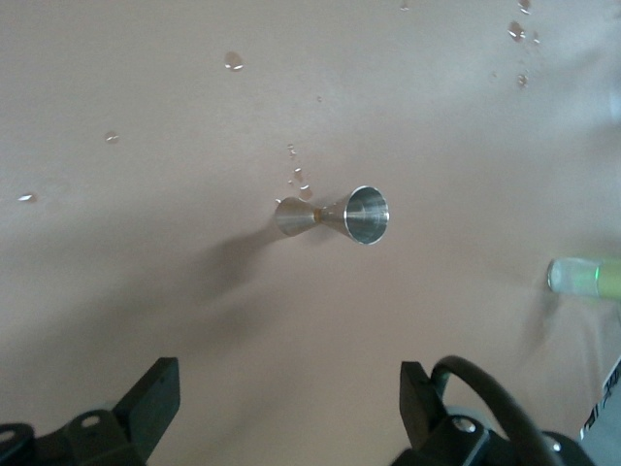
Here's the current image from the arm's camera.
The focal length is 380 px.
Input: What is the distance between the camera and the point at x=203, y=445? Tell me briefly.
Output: Estimated at 13.8 inches.
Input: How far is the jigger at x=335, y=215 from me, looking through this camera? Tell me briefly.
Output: Roughly 12.6 inches from the viewpoint.
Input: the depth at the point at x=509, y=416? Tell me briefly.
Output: It's about 3.9 inches away.
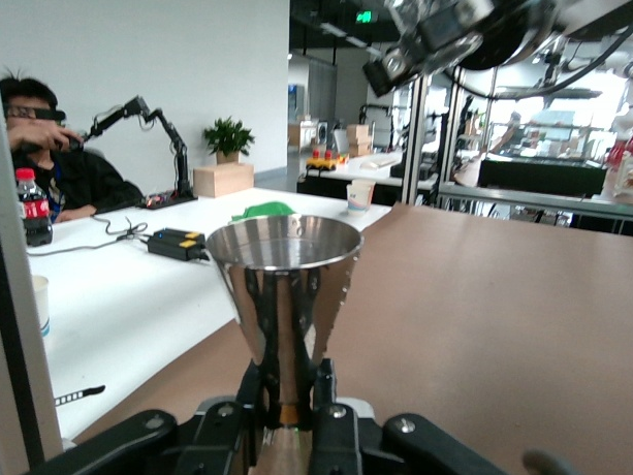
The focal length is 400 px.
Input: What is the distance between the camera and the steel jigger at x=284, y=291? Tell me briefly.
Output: Estimated at 4.2 inches.
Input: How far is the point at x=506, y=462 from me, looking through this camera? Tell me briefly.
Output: Roughly 13.7 inches from the viewpoint.
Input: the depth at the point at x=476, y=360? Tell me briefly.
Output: It's about 19.5 inches away.
